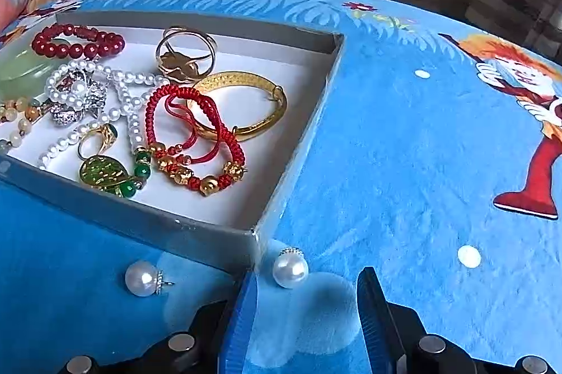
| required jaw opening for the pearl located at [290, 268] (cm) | 1.4 |
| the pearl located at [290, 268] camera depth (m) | 0.127 |
